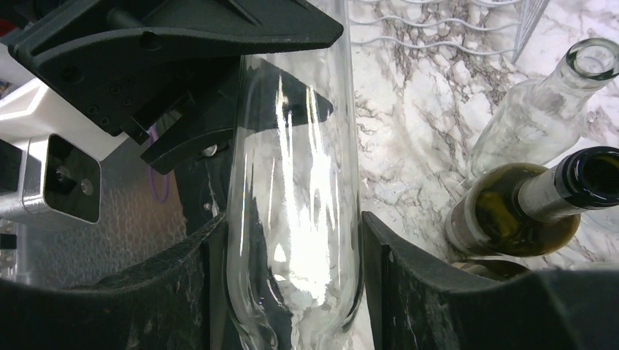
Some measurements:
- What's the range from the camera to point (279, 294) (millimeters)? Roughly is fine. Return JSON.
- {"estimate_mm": 110}
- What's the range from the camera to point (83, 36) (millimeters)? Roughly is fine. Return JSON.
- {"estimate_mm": 126}
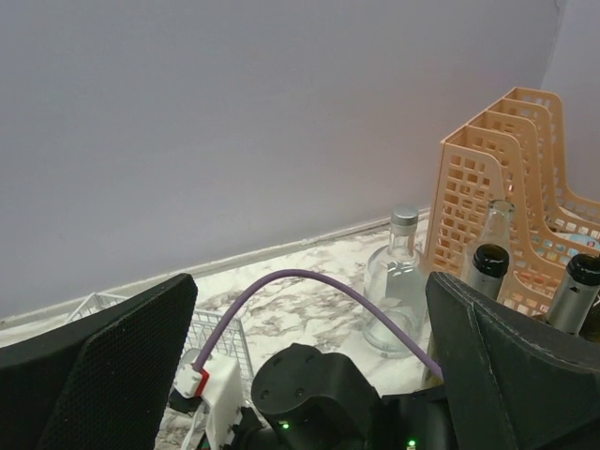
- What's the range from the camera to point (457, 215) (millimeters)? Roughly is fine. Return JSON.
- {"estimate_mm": 593}
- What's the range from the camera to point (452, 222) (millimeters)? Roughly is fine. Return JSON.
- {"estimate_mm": 602}
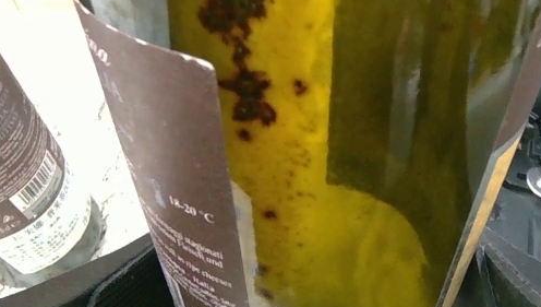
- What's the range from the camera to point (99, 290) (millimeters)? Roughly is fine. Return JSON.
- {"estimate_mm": 91}
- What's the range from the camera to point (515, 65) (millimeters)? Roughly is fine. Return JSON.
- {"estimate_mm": 55}
